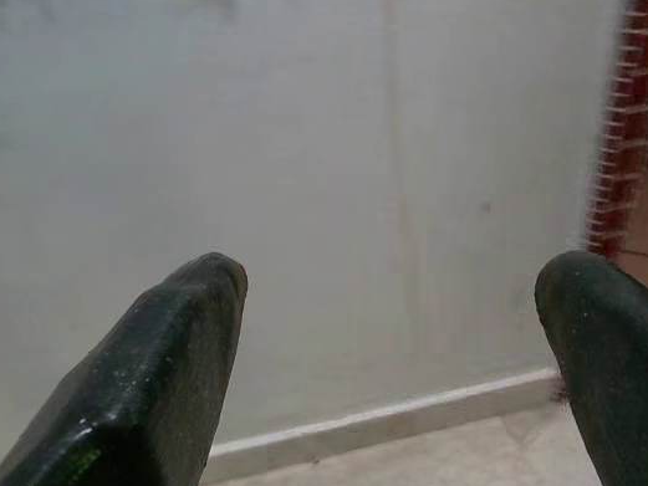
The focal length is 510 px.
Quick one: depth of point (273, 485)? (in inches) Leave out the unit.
36.8
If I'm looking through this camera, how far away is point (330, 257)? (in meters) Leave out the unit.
0.778
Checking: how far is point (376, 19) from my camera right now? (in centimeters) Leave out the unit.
61.6
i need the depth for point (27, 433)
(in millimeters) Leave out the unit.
59
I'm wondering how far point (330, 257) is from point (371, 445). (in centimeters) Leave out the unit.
42.5
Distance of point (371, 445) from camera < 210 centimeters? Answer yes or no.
yes
